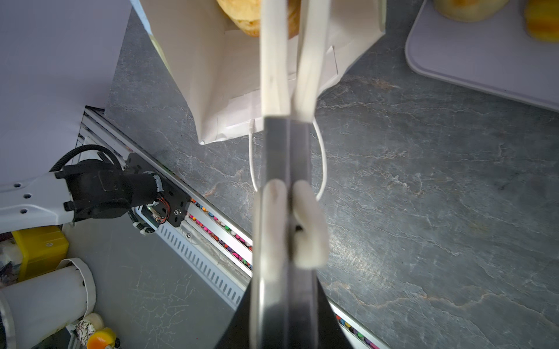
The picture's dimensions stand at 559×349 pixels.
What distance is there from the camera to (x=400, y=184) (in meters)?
0.266

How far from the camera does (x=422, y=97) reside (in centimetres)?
25.5

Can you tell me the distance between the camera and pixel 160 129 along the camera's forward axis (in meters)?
0.430

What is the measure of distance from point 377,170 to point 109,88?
27.31 inches

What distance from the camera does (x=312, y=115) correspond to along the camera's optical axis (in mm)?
65

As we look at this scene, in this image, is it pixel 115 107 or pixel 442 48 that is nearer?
pixel 442 48

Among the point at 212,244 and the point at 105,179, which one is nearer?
the point at 105,179

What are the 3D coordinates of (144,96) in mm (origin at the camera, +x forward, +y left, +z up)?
(447, 315, 154)

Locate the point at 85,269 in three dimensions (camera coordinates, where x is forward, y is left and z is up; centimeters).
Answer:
(52.7, 53.1, -25.5)

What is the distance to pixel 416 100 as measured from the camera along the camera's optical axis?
0.845 ft

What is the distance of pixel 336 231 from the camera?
0.298 m

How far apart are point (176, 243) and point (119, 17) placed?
524 millimetres

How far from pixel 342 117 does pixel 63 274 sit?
76.3 cm

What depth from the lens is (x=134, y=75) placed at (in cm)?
45.8

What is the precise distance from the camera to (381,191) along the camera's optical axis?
27.5 cm

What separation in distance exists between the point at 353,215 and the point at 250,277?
0.215m

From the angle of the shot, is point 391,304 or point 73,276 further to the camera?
point 73,276

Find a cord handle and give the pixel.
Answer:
[325,160]
